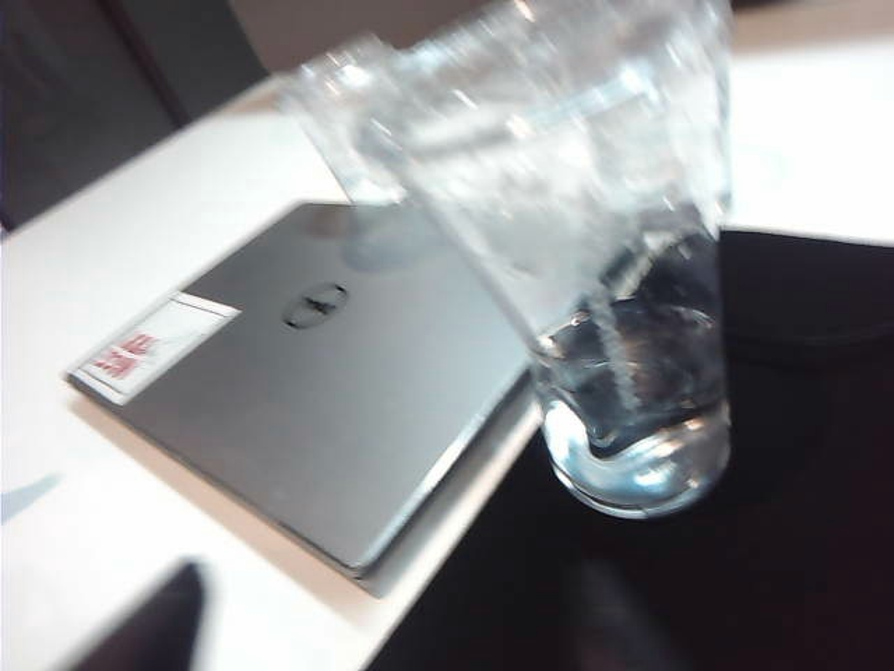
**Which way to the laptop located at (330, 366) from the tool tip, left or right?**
left

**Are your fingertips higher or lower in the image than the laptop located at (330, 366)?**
lower

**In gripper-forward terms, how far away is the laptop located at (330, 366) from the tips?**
21.1 centimetres

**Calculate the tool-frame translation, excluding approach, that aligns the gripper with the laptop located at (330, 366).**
left by 6.1 centimetres; down by 10.7 centimetres

